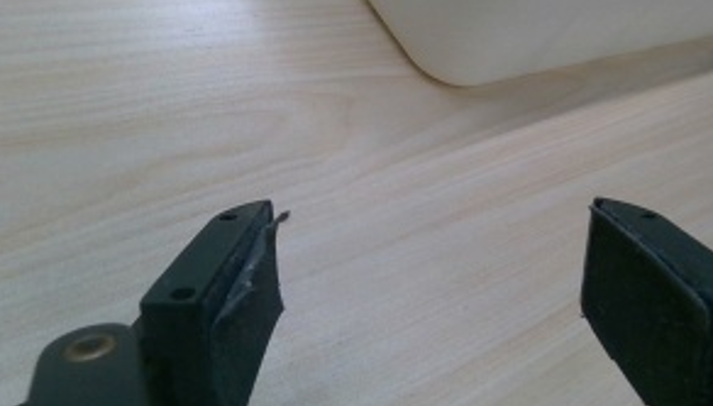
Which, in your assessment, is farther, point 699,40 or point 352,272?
point 699,40

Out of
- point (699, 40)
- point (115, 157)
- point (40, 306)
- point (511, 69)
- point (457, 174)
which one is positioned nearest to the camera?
point (40, 306)

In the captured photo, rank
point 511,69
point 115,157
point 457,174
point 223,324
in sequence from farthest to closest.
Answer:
point 511,69 > point 457,174 > point 115,157 > point 223,324

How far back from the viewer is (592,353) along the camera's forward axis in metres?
0.181

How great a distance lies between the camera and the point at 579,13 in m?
0.218

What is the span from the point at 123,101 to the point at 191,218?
51 mm

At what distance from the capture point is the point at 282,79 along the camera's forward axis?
0.686 feet

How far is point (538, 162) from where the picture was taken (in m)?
0.225

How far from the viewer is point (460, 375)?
16.3 cm

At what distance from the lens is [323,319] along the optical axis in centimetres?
16.1

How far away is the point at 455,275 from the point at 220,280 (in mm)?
121

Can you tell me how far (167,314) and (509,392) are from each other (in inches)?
5.06

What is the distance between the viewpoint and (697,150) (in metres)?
0.265

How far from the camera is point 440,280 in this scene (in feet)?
0.590

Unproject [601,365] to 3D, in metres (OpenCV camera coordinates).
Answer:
(0.085, 0.056, 0.179)

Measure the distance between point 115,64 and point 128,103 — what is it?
0.061ft

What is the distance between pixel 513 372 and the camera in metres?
0.169

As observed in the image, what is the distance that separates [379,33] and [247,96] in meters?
0.076

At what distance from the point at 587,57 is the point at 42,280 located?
25.4 centimetres

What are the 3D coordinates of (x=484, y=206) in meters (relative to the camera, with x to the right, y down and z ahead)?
(0.050, 0.001, 0.203)

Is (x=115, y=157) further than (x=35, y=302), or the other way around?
(x=115, y=157)

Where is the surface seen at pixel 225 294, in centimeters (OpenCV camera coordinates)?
(-1.9, 1.3, 7.7)
